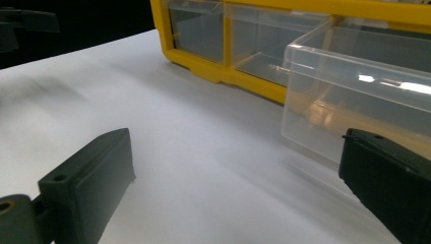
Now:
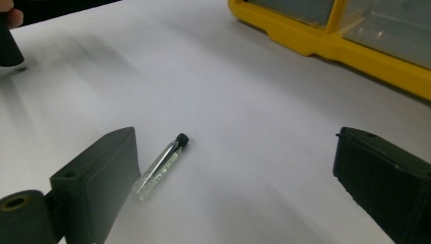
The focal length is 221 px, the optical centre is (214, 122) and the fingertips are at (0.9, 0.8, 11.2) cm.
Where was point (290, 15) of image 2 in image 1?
[204, 57]
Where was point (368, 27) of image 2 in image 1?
[255, 62]
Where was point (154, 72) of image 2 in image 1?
[100, 101]
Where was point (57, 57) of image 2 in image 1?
[17, 94]
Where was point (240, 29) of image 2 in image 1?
[172, 68]
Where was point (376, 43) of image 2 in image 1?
[255, 71]
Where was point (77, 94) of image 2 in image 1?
[35, 119]
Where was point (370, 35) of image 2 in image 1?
[254, 67]
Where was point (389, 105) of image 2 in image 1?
[265, 109]
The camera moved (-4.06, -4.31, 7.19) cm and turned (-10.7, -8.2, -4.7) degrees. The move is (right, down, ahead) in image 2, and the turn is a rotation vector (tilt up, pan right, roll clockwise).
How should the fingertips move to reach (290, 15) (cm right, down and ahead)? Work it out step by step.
Match in image 1: (204, 57)
Lens distortion: small
With the camera's turn undone = (204, 57) rotated by (10.7, 8.2, 4.7) degrees = (244, 9)
Shift in x = 244 - 290 = -46 px
Pixels from centre = 244 - 214 = 30 px
Depth = (focal length * move right - pixels from centre * move ahead) / shift = (221 * (-4.06) - 30 * 7.19) / (-46) = (-897.26 - 215.7) / (-46) = -1112.96 / (-46) = 24.2 cm
Right of the camera = (x - centre x) * depth / focal length = (290 - 214) * 24.2 / 221 = 8.3 cm
Down from the camera = (y - centre y) * depth / focal length = (15 - 122) * 24.2 / 221 = -11.7 cm
From the fingertips = (right, down, depth) - fingertips = (8.3, -11.7, 24.2) - (0.9, 0.8, 11.2) = (7.4, -12.5, 13.0) cm
Between the fingers? no
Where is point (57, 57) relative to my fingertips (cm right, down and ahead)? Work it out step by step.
Match in image 1: (17, 94)
Lens distortion: small
With the camera's turn undone = (17, 94) rotated by (10.7, 8.2, 4.7) degrees = (65, 42)
Shift in y = 42 - 57 = -15 px
Pixels from centre = 42 - 122 = -80 px
Depth = (focal length * move down - pixels from centre * move ahead) / shift = (221 * (-4.31) - (-80) * 7.19) / (-15) = (-952.51 - (-575.2)) / (-15) = -377.31 / (-15) = 25.2 cm
Right of the camera: about -18.1 cm
Down from the camera: about -7.5 cm
From the fingertips = (right, down, depth) - fingertips = (-18.1, -7.5, 25.2) - (0.9, 0.8, 11.2) = (-19.0, -8.3, 14.0) cm
Between the fingers? no
